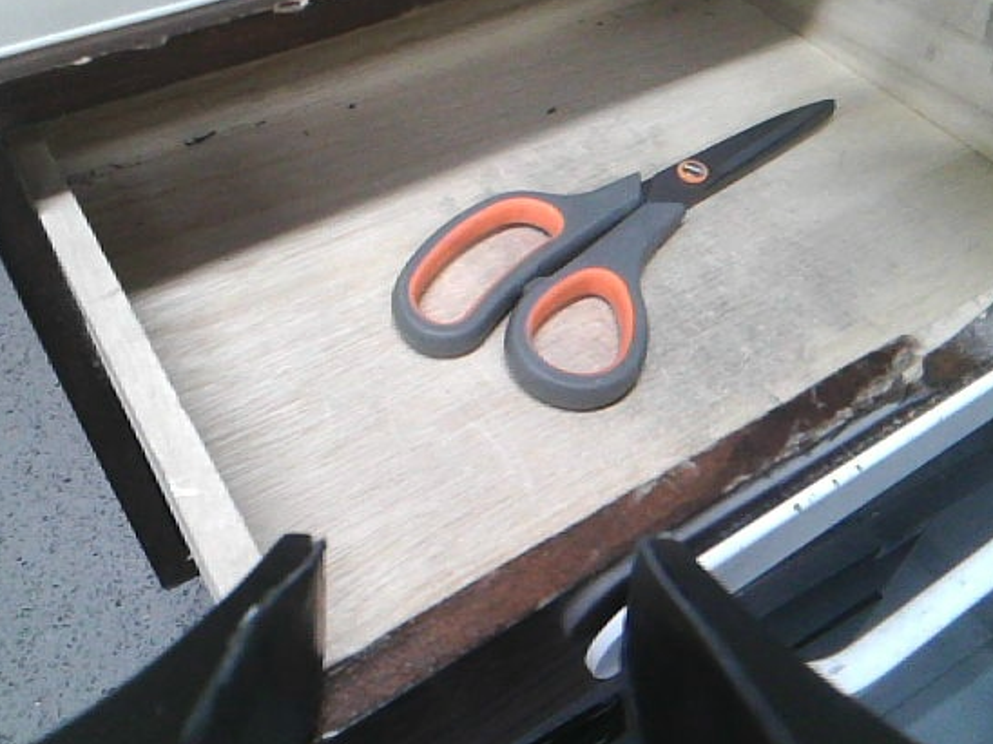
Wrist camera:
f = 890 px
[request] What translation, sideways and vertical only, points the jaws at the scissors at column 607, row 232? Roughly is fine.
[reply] Right by 4 cm, then up by 1 cm.
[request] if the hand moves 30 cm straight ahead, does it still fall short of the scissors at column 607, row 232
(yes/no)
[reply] No.
